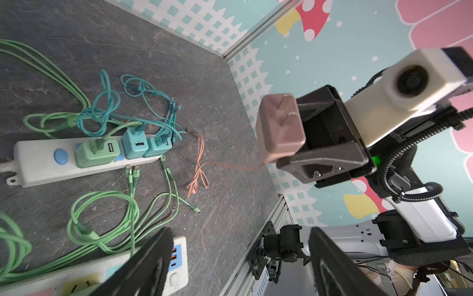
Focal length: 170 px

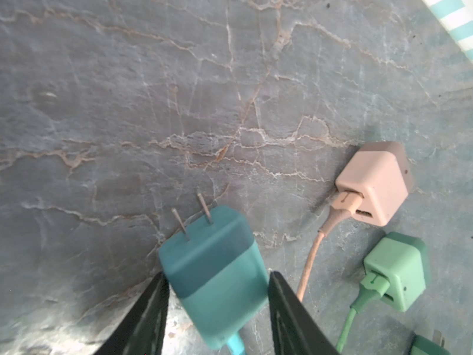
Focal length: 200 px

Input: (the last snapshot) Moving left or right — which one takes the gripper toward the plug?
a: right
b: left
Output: a
